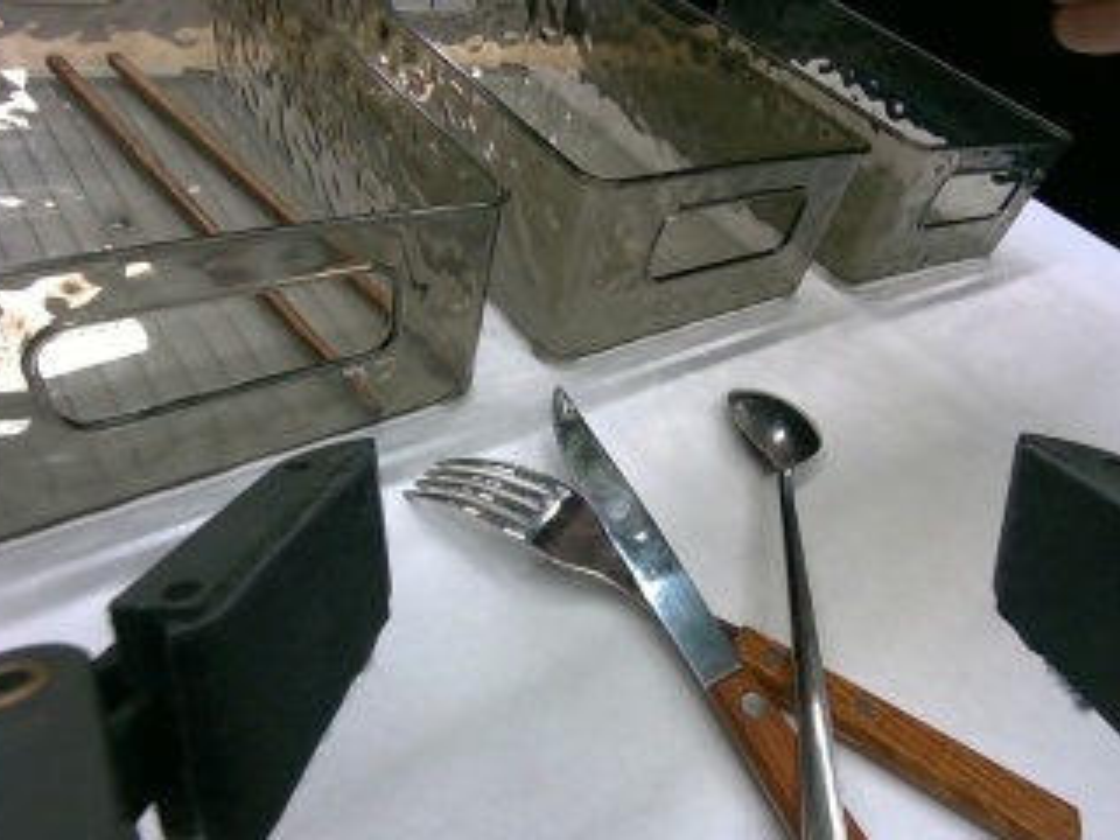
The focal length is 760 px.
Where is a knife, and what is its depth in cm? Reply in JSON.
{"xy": [754, 719], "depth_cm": 18.8}
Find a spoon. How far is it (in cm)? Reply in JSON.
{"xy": [778, 432], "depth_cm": 28.3}
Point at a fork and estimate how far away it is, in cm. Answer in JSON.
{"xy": [502, 495], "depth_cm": 21.6}
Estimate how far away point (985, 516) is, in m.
0.286
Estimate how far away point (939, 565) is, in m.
0.262
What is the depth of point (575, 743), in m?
0.185
